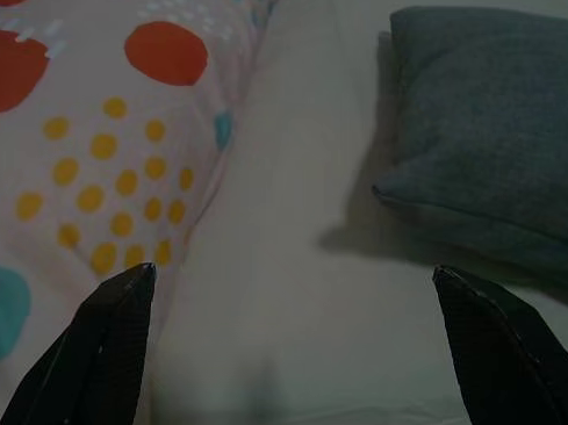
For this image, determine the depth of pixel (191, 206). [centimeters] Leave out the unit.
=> 32.1
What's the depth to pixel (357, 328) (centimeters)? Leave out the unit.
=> 34.4
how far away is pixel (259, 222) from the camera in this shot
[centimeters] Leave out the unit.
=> 37.5
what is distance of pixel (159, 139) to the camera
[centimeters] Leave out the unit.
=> 29.5
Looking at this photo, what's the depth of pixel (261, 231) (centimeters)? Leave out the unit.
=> 37.1
